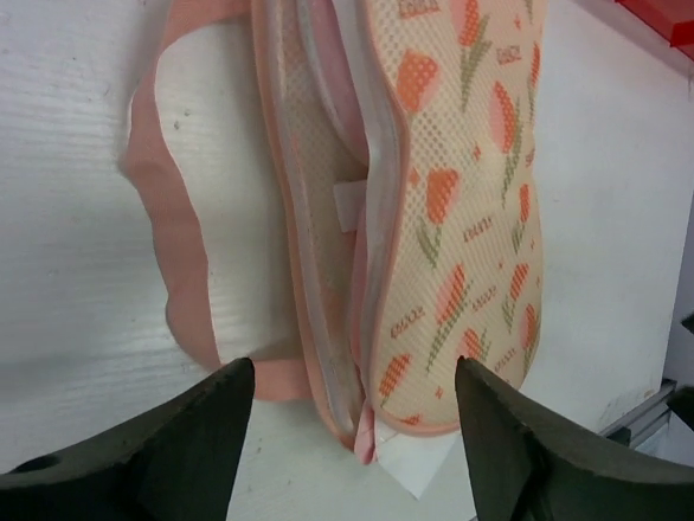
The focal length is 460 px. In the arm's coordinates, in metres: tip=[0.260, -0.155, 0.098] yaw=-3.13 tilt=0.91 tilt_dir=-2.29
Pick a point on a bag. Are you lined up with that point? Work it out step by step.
Bag: at (398, 103)
Spot straight below the gripper: (240, 308)
Offset right in the picture ≈ 0.034 m
Offset up in the picture ≈ 0.085 m
Picture right, in the arm's axes = (cos(yaw), sin(yaw)) = (cos(-3.13), sin(-3.13)) = (-1.000, -0.012)
Picture up, in the arm's axes = (-sin(yaw), cos(yaw)) = (0.012, -1.000)
Move = offset right × picture right + offset up × picture up = 0.034 × (-1.000, -0.012) + 0.085 × (0.012, -1.000) = (-0.033, -0.085) m
New position = tip + move = (0.260, -0.155) + (-0.033, -0.085) = (0.227, -0.240) m
Distance to move = √((-0.033)² + (-0.085)²) = 0.091 m
Lined up (within 0.02 m)? 0.091 ≥ 0.02, so no
